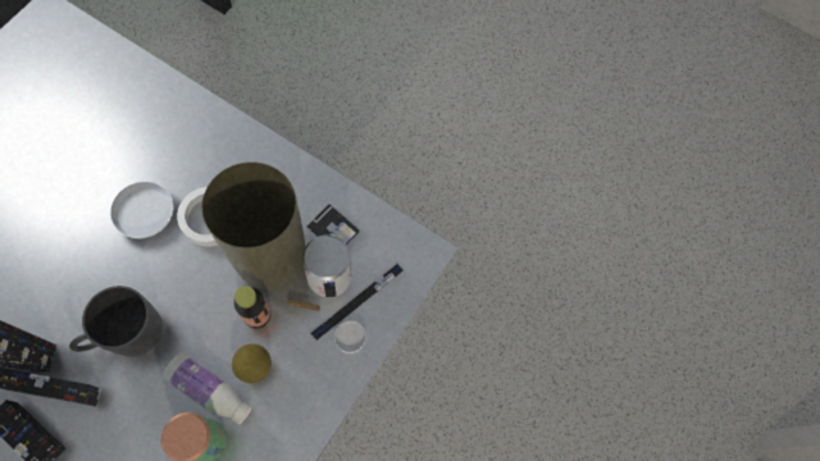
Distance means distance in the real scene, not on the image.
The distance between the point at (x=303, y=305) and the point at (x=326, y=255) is 4.6 inches.
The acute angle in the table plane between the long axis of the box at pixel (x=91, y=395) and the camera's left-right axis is 10°.
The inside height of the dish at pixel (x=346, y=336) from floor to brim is 0.4 inches.
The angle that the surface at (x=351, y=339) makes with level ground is 0°.
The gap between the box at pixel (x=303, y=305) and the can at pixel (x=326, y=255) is 0.7 inches.
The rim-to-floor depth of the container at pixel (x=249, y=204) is 8.8 inches.
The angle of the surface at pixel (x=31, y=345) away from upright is 0°.
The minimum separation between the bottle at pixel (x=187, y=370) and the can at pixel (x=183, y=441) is 0.3 inches.
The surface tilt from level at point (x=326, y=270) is 2°.
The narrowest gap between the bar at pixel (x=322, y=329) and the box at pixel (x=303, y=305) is 0.8 inches.
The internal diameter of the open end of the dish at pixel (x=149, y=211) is 3.9 inches.
